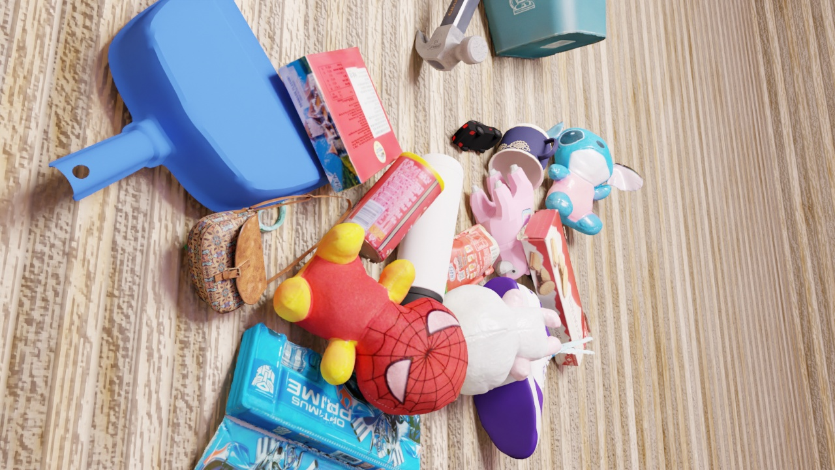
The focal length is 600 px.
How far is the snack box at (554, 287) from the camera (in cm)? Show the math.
Edges: (535, 211), (576, 366)
Real size ≈ 24.8 cm
Size in the image = √((576 - 535)² + (366 - 211)²) = 160 px
Depth = focal length × real size / size in the image = 600 × 24.8 / 160 = 93.0 cm
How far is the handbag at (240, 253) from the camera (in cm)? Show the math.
Edges: (188, 235), (340, 197)
Real size ≈ 15.6 cm
Size in the image = √((340 - 188)² + (235 - 197)²) = 157 px
Depth = focal length × real size / size in the image = 600 × 15.6 / 157 = 59.6 cm
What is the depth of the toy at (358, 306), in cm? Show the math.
Edges: (321, 239), (453, 400)
Real size ≈ 21.7 cm
Size in the image = √((453 - 321)² + (400 - 239)²) = 208 px
Depth = focal length × real size / size in the image = 600 × 21.7 / 208 = 62.6 cm
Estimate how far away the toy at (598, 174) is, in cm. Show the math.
Edges: (559, 122), (632, 190)
Real size ≈ 17.7 cm
Size in the image = √((632 - 559)² + (190 - 122)²) = 100 px
Depth = focal length × real size / size in the image = 600 × 17.7 / 100 = 106.2 cm
